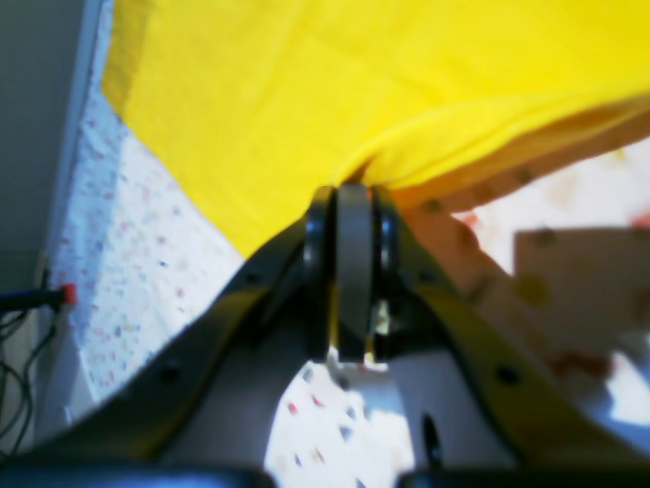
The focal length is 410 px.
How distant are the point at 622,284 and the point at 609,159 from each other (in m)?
0.040

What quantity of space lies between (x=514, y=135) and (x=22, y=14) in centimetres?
63.0

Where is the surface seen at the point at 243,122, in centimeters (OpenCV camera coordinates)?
(-5.4, -8.2, 28.3)

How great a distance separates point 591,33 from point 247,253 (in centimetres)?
21.8

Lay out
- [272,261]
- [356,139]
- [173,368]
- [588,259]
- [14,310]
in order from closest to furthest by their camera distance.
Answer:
[173,368], [272,261], [588,259], [356,139], [14,310]

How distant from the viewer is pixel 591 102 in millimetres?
116

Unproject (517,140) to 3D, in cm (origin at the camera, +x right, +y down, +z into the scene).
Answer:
(6.0, -3.2, 12.4)

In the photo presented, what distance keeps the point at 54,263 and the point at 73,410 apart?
22.7 cm

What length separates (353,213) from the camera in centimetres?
9.9

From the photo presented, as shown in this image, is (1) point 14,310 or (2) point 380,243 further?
(1) point 14,310

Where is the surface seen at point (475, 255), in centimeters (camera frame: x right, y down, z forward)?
(6.0, 0.5, 16.1)

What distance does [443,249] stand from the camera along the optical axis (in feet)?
0.563

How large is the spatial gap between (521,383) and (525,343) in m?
0.099

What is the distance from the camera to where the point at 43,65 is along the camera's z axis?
56.2cm

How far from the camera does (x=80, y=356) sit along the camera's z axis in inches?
22.75

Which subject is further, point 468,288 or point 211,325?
point 468,288

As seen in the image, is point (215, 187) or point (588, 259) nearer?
point (588, 259)

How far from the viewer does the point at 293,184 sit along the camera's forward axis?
24.5 cm

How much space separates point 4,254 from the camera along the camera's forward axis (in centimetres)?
68.1

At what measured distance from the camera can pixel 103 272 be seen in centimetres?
50.7

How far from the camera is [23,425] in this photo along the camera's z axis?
879 mm

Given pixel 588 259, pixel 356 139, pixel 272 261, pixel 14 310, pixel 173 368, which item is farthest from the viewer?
pixel 14 310

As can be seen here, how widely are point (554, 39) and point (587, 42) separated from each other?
11 mm
